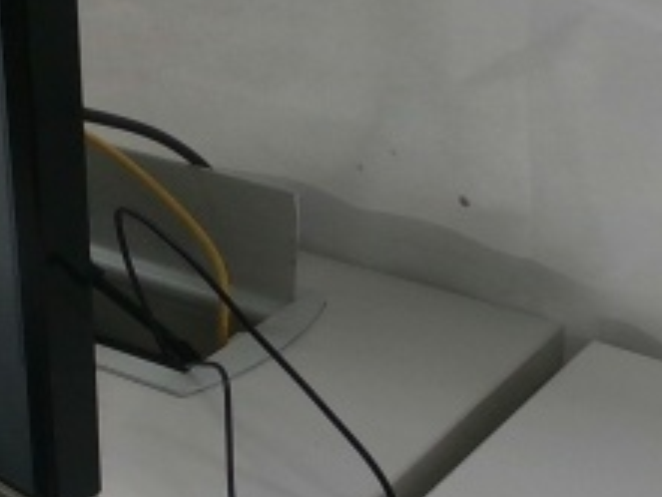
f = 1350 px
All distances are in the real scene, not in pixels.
Going straight from the spot at column 540, row 459 to the spot at column 495, row 25 covers 202mm.
Relative to the camera, the spot at column 325, row 214 is deeper than the spot at column 495, row 25 by 115mm.
Checking the spot at column 453, row 375 against the spot at column 7, row 384, the one with less depth is the spot at column 7, row 384.
Seen from the camera, the spot at column 31, row 375 lies at a depth of 371mm.
